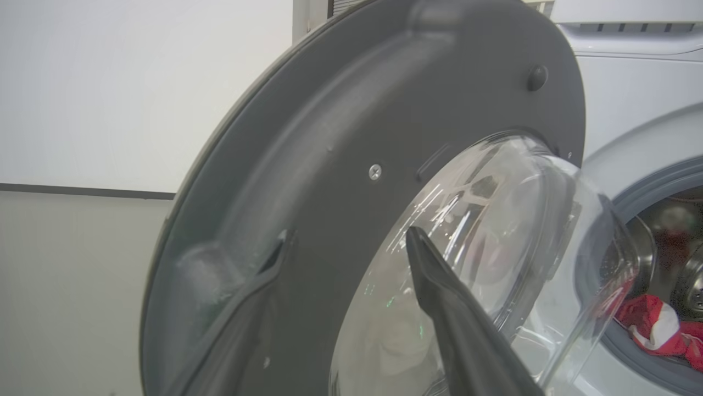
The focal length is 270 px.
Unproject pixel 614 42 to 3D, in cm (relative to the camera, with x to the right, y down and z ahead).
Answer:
(32.2, -21.1, 30.6)

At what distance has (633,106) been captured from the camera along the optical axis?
31.0cm

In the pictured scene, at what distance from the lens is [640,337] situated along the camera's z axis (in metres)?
0.40

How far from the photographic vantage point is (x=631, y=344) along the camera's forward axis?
0.39 m

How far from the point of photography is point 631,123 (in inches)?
12.46

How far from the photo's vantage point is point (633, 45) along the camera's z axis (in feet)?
0.97

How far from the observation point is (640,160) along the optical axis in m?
0.33

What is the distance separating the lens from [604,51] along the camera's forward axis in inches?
12.39

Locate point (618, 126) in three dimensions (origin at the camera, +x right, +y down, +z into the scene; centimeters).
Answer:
(34.0, -11.1, 32.5)

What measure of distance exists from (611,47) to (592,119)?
8.8 cm

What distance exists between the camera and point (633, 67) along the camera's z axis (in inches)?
11.86

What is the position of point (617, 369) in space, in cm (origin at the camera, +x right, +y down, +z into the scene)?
(41.3, 24.4, 39.2)

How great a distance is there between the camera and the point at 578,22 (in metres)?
0.32
